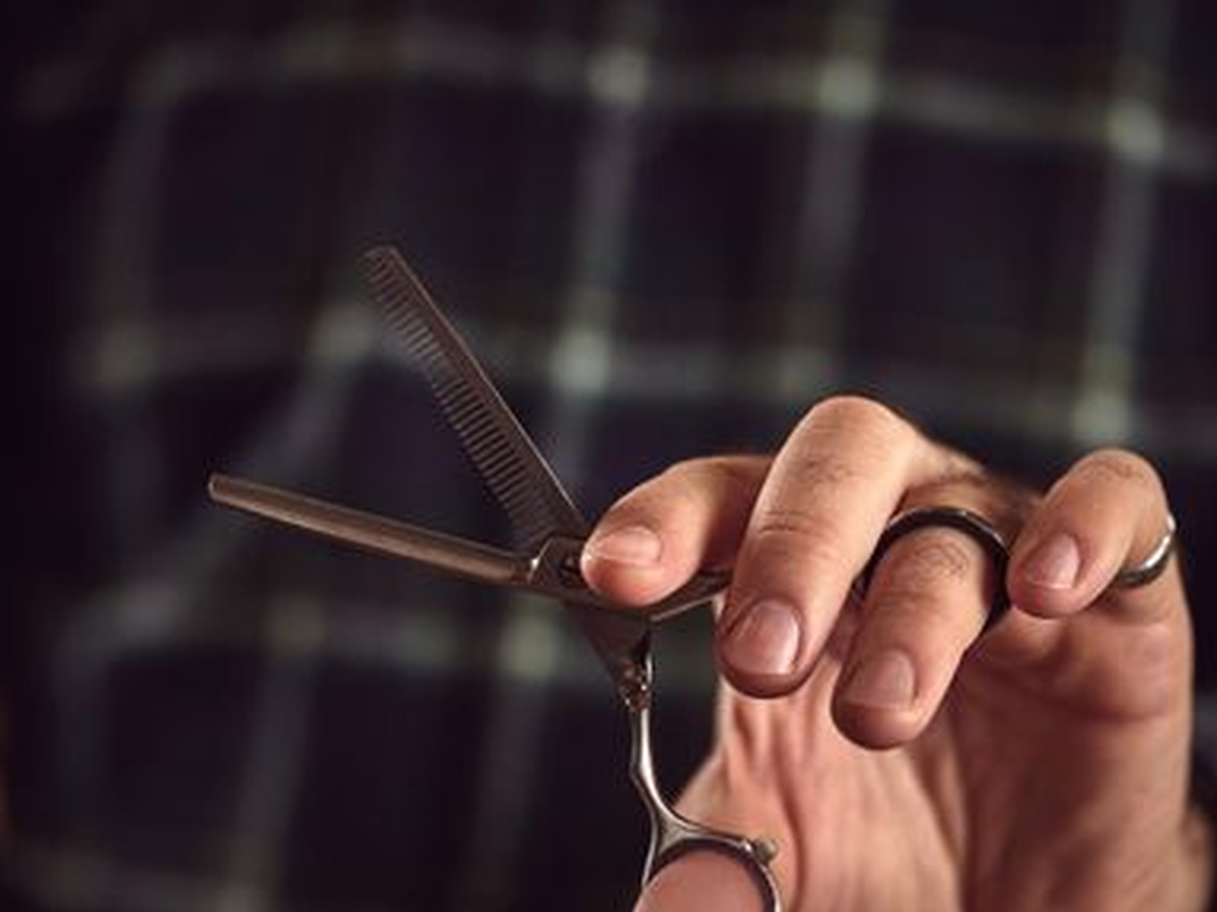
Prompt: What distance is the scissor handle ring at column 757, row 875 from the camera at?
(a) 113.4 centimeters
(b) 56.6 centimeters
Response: (b)

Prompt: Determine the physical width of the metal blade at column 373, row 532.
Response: 0.7 centimeters

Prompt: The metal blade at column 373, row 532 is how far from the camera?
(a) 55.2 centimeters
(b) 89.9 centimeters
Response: (a)

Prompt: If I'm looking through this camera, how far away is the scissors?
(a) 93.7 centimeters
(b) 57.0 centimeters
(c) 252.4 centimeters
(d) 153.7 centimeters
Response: (b)

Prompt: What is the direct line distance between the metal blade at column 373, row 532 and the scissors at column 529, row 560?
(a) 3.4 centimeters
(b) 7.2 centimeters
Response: (a)

